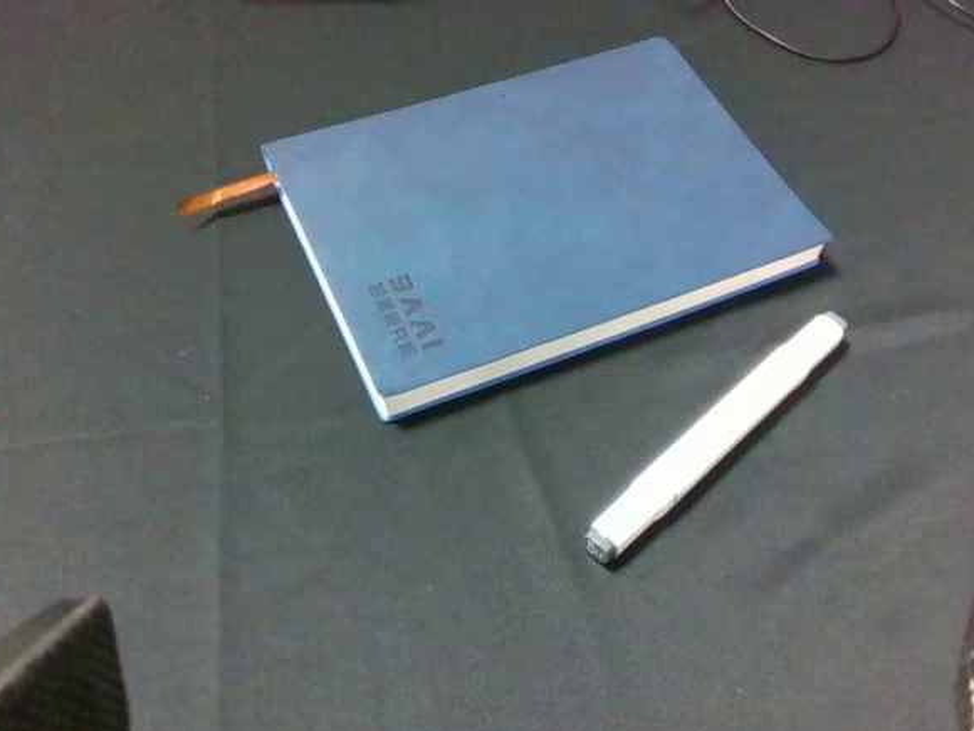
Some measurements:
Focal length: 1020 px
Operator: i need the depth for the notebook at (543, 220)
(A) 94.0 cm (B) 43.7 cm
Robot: (B)
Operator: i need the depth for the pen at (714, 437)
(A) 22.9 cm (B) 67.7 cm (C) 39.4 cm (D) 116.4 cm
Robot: (C)
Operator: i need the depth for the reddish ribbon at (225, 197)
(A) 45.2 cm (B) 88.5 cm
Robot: (A)
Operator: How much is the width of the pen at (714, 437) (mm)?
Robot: 18 mm
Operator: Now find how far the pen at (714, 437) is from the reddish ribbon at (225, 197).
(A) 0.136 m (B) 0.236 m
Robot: (B)
